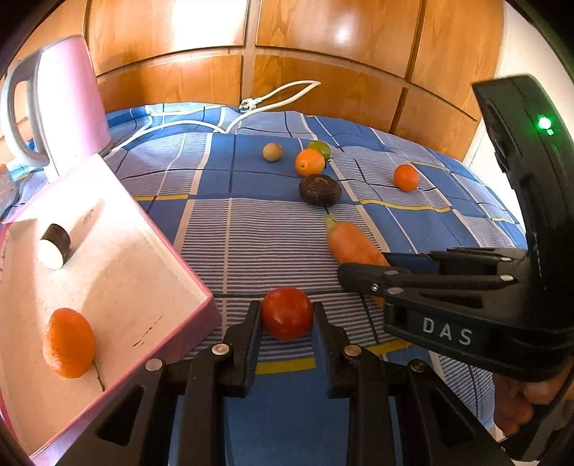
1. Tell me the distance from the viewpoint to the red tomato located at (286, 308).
It's roughly 10.8 centimetres from the lens.
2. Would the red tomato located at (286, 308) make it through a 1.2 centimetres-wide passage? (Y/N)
N
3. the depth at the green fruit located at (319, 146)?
About 26.3 centimetres.
